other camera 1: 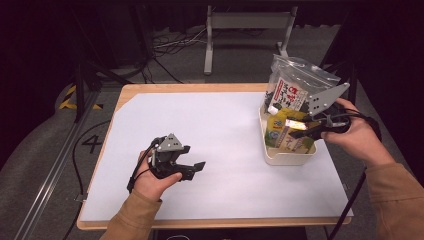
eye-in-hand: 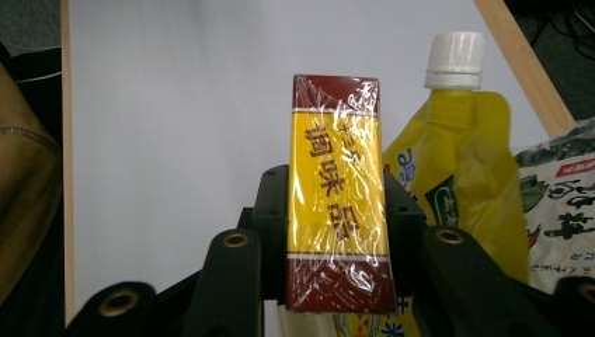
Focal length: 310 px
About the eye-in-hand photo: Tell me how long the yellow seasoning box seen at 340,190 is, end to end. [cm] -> approximately 6.4 cm
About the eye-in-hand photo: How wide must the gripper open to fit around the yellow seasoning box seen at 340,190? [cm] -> approximately 2.5 cm
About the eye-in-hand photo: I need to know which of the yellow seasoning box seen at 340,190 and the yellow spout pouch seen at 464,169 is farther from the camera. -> the yellow spout pouch
